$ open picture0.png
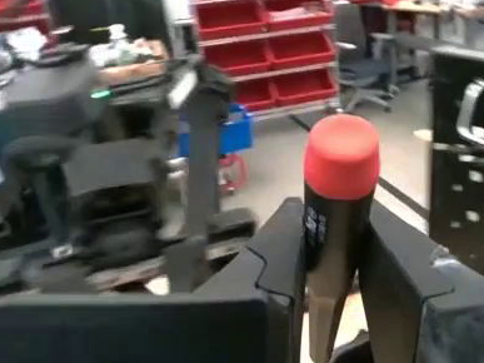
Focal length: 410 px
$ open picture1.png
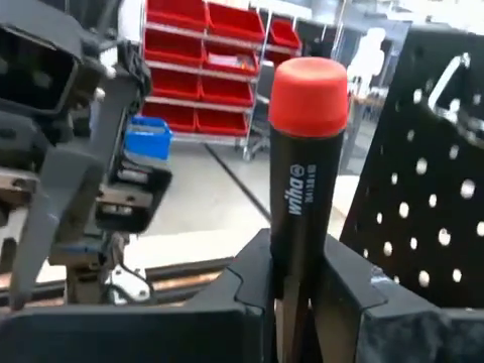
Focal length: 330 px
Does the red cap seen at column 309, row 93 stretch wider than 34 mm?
nope
